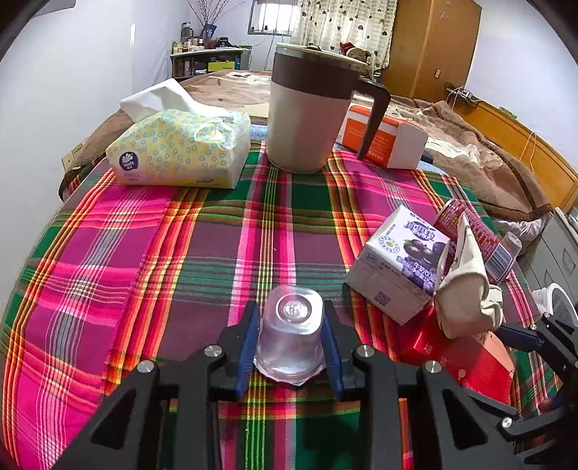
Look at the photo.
> In three-dimensional space, how far apart are the point at [302, 234] and the point at [125, 337]?
(a) 9.1 cm (b) 14.1 cm (c) 33.6 cm (d) 21.8 cm
(b) 14.1 cm
> How far from the point at [102, 228] is the point at [452, 165]?
(a) 82.9 cm (b) 164.1 cm
(a) 82.9 cm
> Distance of the point at [131, 150] from the lens?
(a) 16.2 cm (b) 67.5 cm (c) 41.9 cm (d) 26.1 cm
(a) 16.2 cm
> Which is farther away in this picture, the point at [302, 234] or the point at [125, 337]?
(a) the point at [302, 234] (b) the point at [125, 337]
(a) the point at [302, 234]
> Camera distance of the point at [346, 179]?
(a) 10.7 cm (b) 35.4 cm (c) 15.9 cm (d) 23.7 cm
(d) 23.7 cm
> For this image, determine the depth of the point at [102, 228].
(a) 14.7 cm (b) 29.5 cm
(a) 14.7 cm
> From this vantage point, how far off is the point at [452, 165]?
(a) 57.3 cm (b) 38.1 cm (c) 25.4 cm (d) 16.9 cm
(a) 57.3 cm
> dist the point at [131, 150] to the point at [346, 179]?
(a) 7.8 cm (b) 13.0 cm (c) 21.8 cm
(c) 21.8 cm
